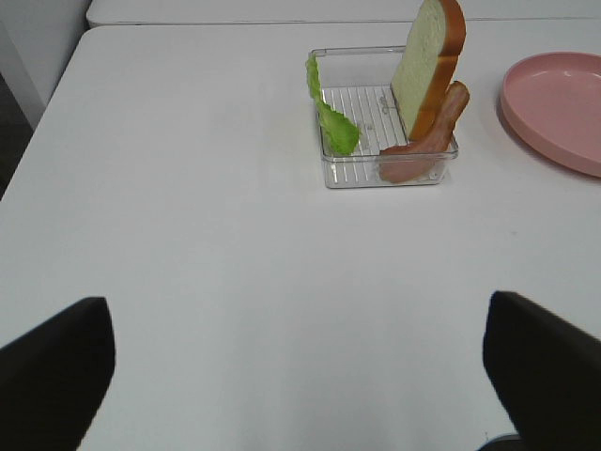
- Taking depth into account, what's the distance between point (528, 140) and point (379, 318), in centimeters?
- Straight line: 27 centimeters.
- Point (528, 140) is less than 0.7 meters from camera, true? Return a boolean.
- True
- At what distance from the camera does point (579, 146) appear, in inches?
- 20 inches or so.
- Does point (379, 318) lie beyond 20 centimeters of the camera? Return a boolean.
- True
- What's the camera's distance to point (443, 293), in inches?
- Depth: 16 inches.
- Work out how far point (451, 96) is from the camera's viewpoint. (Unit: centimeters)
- It's 46 centimeters away.
